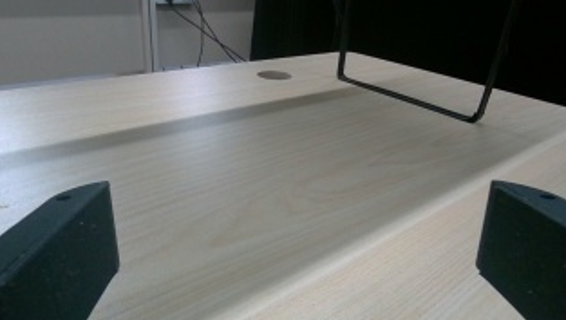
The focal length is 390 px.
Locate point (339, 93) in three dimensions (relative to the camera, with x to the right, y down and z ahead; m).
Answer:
(0.081, -0.097, 0.578)

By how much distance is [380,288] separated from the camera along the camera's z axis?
22.5cm

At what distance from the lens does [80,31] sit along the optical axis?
57.46 inches

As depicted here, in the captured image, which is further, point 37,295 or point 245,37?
point 245,37

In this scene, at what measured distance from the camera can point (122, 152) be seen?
35.1cm

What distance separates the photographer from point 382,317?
206 millimetres

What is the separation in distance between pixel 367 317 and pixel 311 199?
0.379 ft

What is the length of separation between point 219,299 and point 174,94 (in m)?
0.36

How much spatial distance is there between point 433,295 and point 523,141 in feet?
1.05

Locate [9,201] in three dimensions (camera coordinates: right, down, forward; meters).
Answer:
(-0.194, 0.030, 0.268)

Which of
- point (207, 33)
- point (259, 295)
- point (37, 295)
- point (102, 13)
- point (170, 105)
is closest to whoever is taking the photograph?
point (37, 295)

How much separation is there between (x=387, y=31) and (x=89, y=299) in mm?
1391

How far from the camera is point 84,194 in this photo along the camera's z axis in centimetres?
8.3

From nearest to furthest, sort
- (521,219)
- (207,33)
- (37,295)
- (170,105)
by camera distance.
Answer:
(37,295), (521,219), (170,105), (207,33)

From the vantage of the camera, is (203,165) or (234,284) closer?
(234,284)

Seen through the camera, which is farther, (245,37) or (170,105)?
(245,37)

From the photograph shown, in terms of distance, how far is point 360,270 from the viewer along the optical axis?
0.24 m

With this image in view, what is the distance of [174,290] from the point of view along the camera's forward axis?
208 mm

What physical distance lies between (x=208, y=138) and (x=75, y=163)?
12.6cm

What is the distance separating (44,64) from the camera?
1.42 meters

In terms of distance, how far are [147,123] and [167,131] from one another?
0.03 m

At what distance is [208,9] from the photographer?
175.0 centimetres

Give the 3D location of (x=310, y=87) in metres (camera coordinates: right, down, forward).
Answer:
(0.040, -0.108, 0.593)
